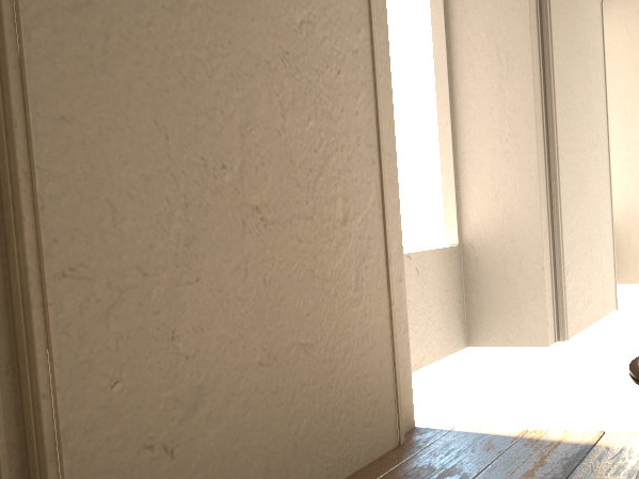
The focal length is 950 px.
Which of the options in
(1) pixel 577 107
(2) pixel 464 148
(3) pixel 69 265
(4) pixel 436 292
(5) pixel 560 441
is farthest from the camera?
(1) pixel 577 107

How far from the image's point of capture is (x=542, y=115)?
1019cm

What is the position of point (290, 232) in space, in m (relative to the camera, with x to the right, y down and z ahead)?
(-0.15, -0.04, 4.97)

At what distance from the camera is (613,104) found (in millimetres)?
17166

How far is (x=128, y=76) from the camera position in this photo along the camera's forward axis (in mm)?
3867

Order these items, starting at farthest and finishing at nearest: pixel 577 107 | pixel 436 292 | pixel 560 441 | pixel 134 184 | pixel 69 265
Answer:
1. pixel 577 107
2. pixel 436 292
3. pixel 560 441
4. pixel 134 184
5. pixel 69 265

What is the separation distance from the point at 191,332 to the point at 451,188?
656cm

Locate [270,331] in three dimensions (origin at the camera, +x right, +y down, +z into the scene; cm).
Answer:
(-25, 46, 472)

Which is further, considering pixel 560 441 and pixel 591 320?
pixel 591 320

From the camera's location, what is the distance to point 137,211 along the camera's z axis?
386cm

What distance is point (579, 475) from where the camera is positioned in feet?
16.5

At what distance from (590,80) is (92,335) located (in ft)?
32.4

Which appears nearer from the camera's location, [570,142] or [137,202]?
[137,202]

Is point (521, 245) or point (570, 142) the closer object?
point (521, 245)

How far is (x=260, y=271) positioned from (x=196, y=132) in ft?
2.61

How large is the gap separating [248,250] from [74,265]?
3.98ft

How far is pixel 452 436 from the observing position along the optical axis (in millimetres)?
6169

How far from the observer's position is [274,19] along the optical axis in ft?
16.3

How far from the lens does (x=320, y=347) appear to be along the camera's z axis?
204 inches

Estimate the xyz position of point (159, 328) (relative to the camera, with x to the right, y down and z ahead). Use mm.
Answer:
(-664, 369, 3931)

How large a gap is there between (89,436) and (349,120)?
2.80 metres

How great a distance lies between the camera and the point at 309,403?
5.04 metres

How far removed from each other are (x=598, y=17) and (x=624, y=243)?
5.62 meters
